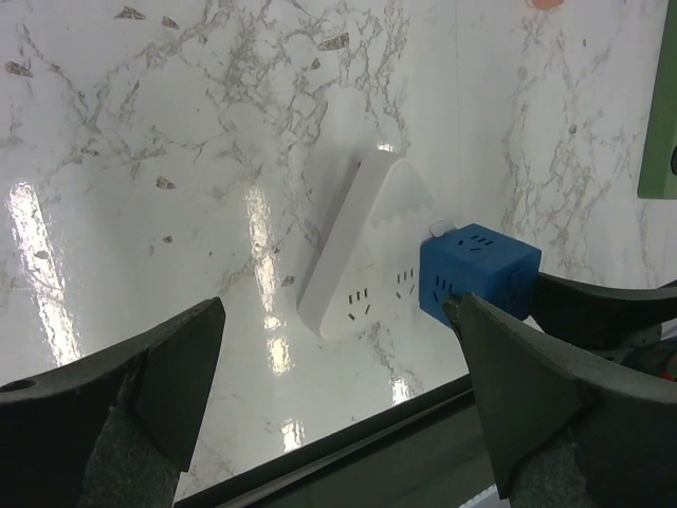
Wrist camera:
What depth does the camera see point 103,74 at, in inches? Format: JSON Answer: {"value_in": 8.7}
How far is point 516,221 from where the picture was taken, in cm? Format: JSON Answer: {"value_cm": 40.7}
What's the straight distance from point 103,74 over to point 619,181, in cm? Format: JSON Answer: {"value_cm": 52.6}
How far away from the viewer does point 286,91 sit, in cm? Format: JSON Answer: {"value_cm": 27.2}
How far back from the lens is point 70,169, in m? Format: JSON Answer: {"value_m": 0.222}
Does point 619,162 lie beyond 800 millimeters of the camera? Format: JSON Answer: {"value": false}
